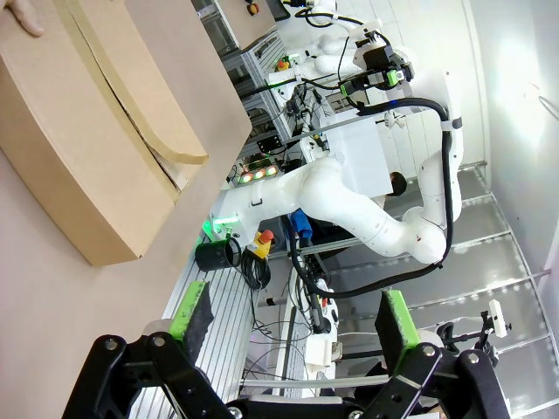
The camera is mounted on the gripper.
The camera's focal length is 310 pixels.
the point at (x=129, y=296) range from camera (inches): 15.9
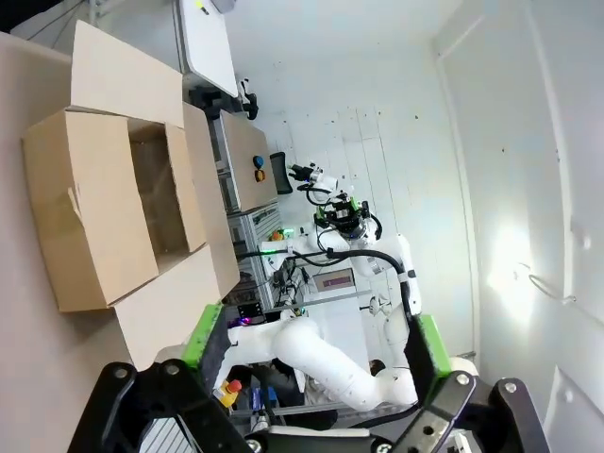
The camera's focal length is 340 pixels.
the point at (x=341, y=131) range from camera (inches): 93.3
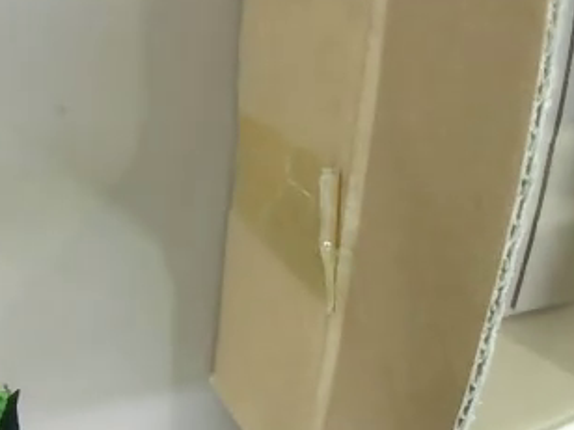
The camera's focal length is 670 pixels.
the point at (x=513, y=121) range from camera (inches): 3.9
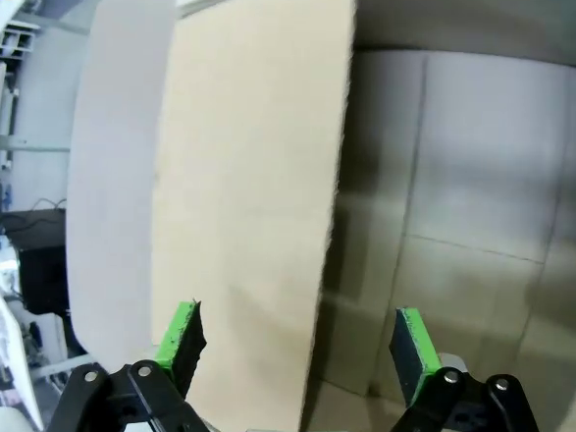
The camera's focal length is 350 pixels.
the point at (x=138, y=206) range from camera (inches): 12.6
